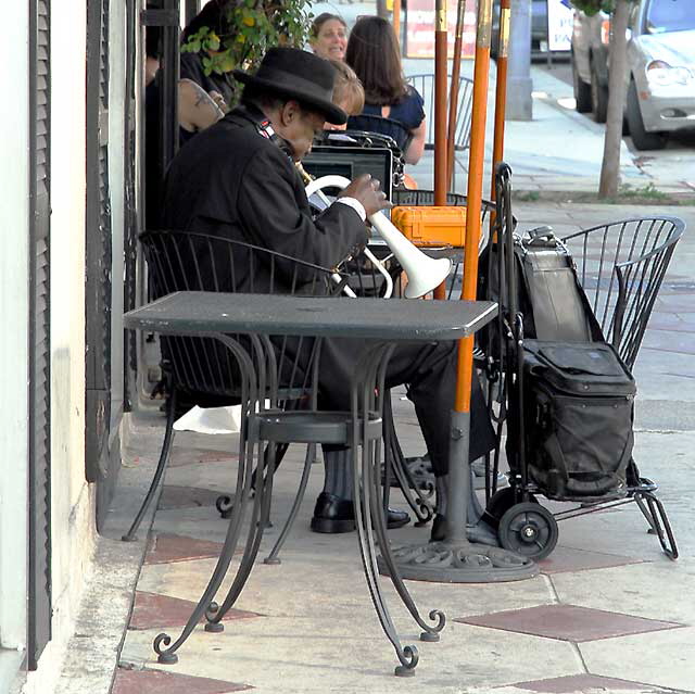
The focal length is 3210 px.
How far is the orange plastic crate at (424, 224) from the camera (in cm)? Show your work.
Edges: (391, 220), (466, 220)
True span ≈ 23.2 cm
Apparent span = 466 - 391 = 75 px
Depth = focal length * true span / apparent span = 3210 * 23.2 / 75 = 993.0 cm
